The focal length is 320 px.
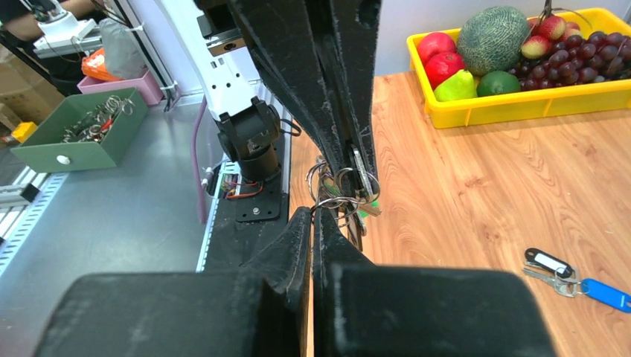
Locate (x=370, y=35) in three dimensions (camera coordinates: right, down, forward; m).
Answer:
(0.019, -0.045, 0.102)

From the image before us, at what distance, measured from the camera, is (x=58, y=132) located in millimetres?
711

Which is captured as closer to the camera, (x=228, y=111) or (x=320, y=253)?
(x=320, y=253)

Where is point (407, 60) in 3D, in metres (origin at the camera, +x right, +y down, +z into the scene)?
(0.219, -0.267, 0.732)

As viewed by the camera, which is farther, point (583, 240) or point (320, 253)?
point (583, 240)

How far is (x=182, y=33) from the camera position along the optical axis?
370 millimetres

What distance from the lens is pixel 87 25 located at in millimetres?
1126

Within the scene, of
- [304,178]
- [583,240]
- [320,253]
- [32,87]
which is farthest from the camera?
[32,87]

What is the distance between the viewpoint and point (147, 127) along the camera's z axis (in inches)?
28.16

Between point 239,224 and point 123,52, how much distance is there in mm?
519

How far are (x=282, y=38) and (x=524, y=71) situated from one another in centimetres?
61.2

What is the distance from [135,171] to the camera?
62.1 cm

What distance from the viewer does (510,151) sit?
0.503 metres

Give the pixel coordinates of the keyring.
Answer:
(328, 195)

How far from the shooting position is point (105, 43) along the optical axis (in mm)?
717

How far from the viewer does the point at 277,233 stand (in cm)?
47.4

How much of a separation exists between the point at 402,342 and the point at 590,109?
2.202 feet

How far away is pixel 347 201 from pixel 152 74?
0.755m
